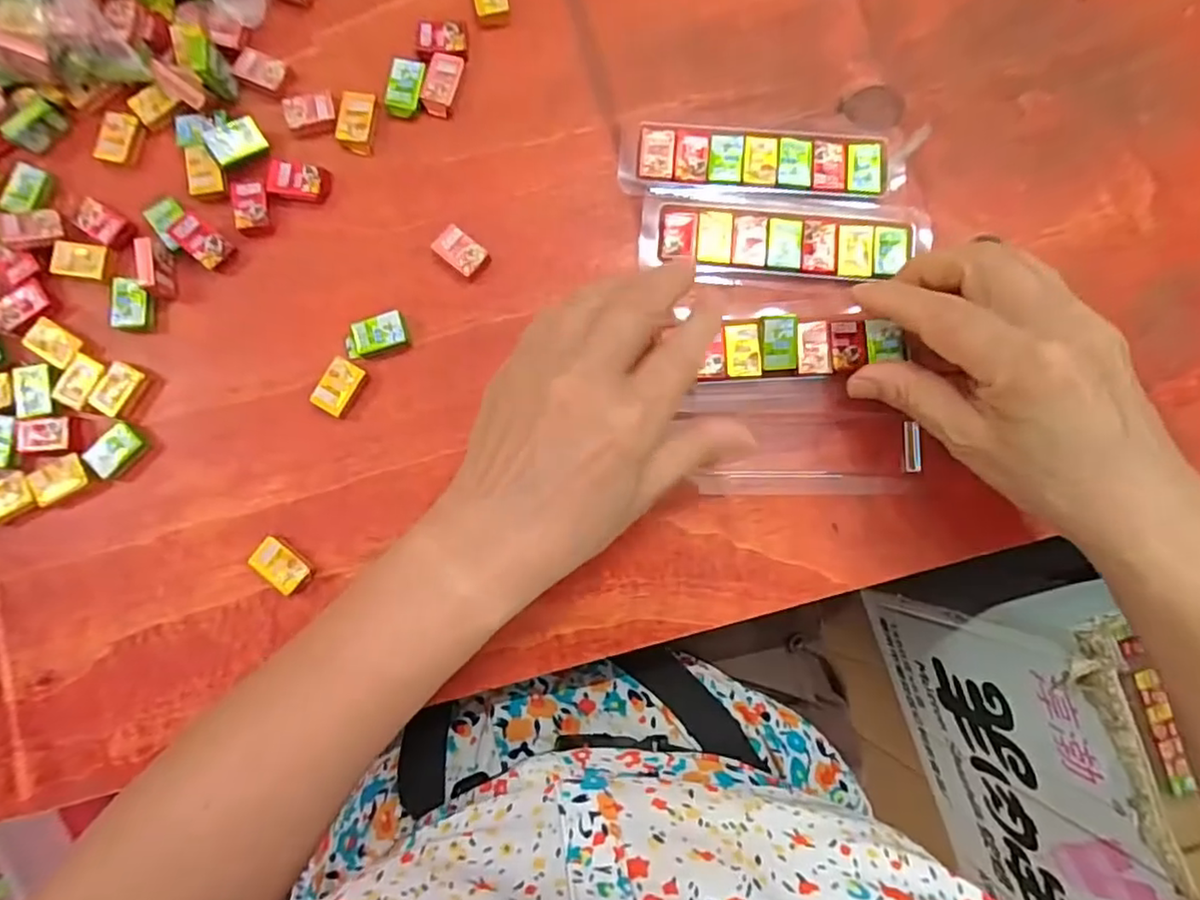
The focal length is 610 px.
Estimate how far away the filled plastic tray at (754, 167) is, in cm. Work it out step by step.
Edge pixels: (619, 163), (906, 167)
Actual size ≈ 14.4 cm
Apparent size = √((906 - 619)² + (167 - 163)²) = 287 px
Distance = focal length × actual size / apparent size = 610 × 14.4 / 287 = 30.6 cm
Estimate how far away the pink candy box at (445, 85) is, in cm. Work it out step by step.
Edge pixels: (449, 54), (433, 115)
Actual size ≈ 3.2 cm
Apparent size = √((449 - 433)² + (115 - 54)²) = 63 px
Distance = focal length × actual size / apparent size = 610 × 3.2 / 63 = 31.0 cm
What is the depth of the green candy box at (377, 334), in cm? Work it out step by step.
Edge pixels: (345, 345), (406, 325)
Actual size ≈ 3.1 cm
Apparent size = √((406 - 345)² + (345 - 325)²) = 64 px
Distance = focal length × actual size / apparent size = 610 × 3.1 / 64 = 29.5 cm
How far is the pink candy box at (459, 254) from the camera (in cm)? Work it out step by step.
Edge pixels: (439, 234), (481, 268)
Actual size ≈ 2.7 cm
Apparent size = √((481 - 439)² + (268 - 234)²) = 54 px
Distance = focal length × actual size / apparent size = 610 × 2.7 / 54 = 30.5 cm
